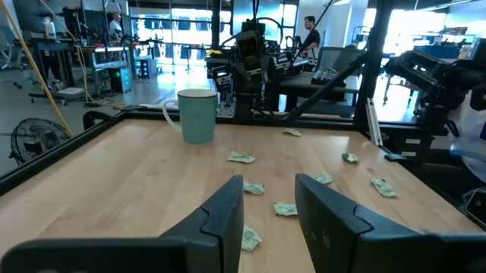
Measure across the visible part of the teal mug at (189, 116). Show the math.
Real span ≈ 12.7 cm
Endpoints: (189, 89), (189, 142)
Span in the image = 142 - 89 = 53 px
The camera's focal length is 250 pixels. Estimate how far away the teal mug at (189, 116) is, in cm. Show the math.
Depth = focal length * real span / span in the image = 250 * 12.7 / 53 = 59.9 cm
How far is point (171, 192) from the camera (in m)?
0.403
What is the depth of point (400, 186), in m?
0.458
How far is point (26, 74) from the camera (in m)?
4.854
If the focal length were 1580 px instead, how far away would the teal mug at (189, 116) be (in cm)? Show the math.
Depth = focal length * real span / span in the image = 1580 * 12.7 / 53 = 378.6 cm
